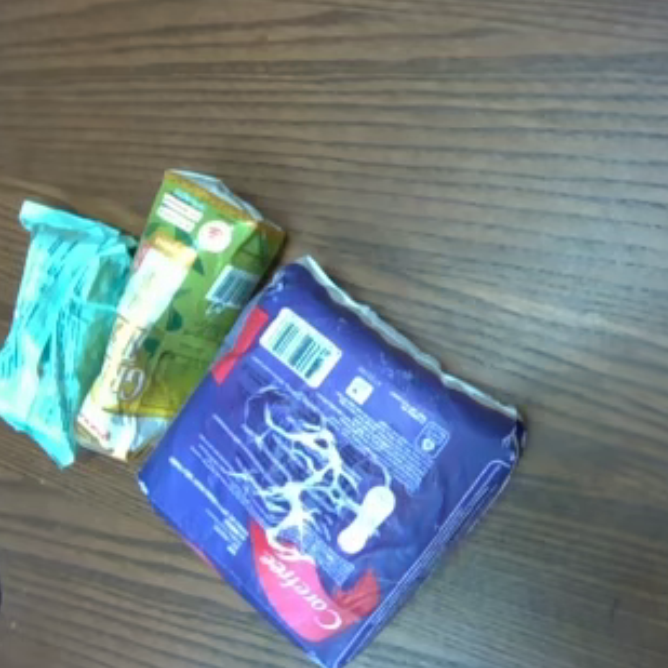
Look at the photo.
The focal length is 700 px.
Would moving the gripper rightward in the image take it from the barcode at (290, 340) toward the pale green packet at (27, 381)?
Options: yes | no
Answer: no
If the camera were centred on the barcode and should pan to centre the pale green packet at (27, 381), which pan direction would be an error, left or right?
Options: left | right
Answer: right
